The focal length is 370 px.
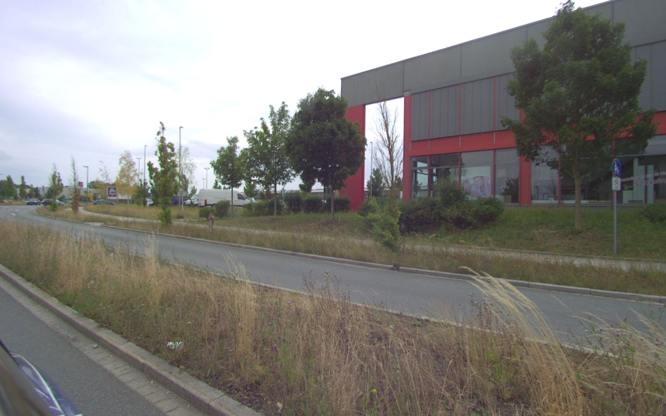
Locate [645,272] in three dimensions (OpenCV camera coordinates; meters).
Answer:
(7.42, 1.50, 8.65)

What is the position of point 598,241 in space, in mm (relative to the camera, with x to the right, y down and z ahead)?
(9820, 1207, 13466)

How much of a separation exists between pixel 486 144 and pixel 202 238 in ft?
58.2

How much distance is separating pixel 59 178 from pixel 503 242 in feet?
151

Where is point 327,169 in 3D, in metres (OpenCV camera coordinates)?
(-0.31, -2.21, 21.63)

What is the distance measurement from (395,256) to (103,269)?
23.6 feet

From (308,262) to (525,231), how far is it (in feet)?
33.4

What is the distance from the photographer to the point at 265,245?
1394cm

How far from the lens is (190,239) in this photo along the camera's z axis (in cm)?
1677

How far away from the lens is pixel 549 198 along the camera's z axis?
22986 millimetres

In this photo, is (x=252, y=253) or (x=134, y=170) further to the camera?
(x=134, y=170)

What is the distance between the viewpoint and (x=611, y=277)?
751cm

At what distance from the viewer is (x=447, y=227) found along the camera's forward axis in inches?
692

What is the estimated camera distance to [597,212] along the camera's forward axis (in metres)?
18.1

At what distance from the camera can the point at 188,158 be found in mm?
35067

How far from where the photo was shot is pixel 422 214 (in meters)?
17.2

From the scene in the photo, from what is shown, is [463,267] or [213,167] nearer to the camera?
[463,267]

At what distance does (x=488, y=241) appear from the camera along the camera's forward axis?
15.3 m

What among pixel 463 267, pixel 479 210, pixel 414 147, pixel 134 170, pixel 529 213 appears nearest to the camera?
pixel 463 267

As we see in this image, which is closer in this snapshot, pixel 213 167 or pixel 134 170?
pixel 213 167

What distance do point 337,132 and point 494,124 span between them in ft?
34.0

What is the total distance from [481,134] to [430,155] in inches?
145

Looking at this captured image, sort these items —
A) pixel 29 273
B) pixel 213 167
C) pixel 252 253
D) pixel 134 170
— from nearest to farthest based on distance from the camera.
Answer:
1. pixel 29 273
2. pixel 252 253
3. pixel 213 167
4. pixel 134 170
